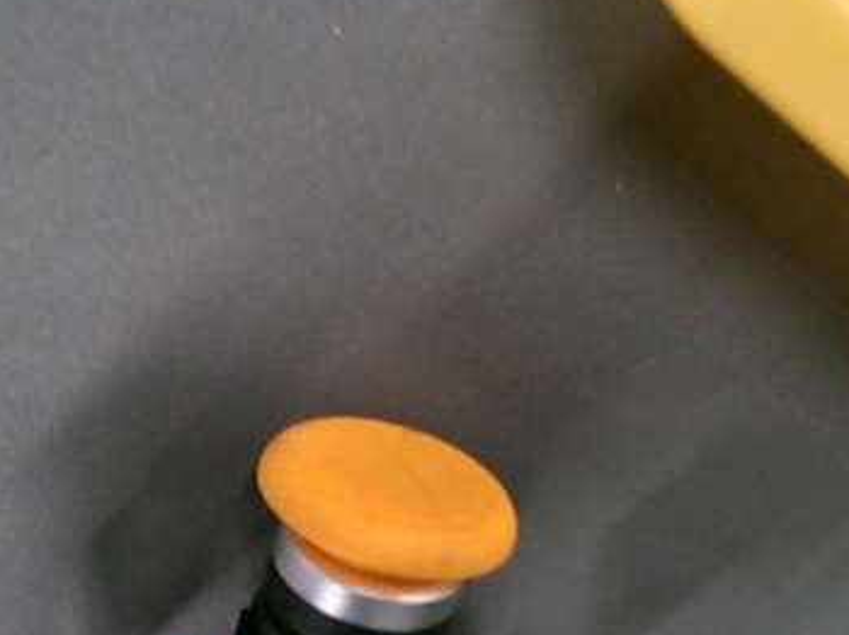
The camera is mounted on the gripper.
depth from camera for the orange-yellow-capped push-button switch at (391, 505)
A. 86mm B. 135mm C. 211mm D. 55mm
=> B. 135mm
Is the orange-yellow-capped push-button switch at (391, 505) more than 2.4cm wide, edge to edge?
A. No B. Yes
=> B. Yes
